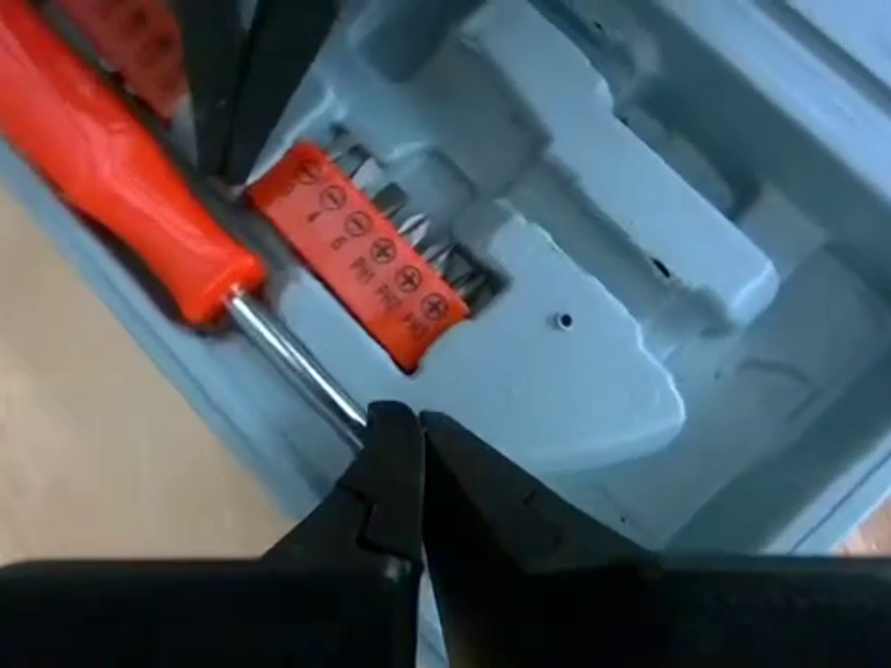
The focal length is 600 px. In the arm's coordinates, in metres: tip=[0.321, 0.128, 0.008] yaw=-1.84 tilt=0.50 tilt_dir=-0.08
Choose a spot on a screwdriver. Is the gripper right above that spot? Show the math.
Screwdriver: at (56, 112)
Where the gripper would land: (425, 432)
Offset right in the image ≈ -0.076 m
Offset up in the image ≈ 0.064 m
Image right, in the arm's axes = (cos(yaw), sin(yaw)) = (cos(-1.84), sin(-1.84)) = (-0.266, -0.964)
Image up, in the arm's axes = (-sin(yaw), cos(yaw)) = (0.964, -0.266)
Move = offset right · image right + offset up · image up = -0.076 · (-0.266, -0.964) + 0.064 · (0.964, -0.266) = (0.082, 0.056) m
Goal = tip + move = (0.321, 0.128) + (0.082, 0.056) = (0.403, 0.184) m
Length of the move = √(0.082² + 0.056²) = 0.099 m
Lined up (within 0.02 m)? 0.099 ≥ 0.02, so no
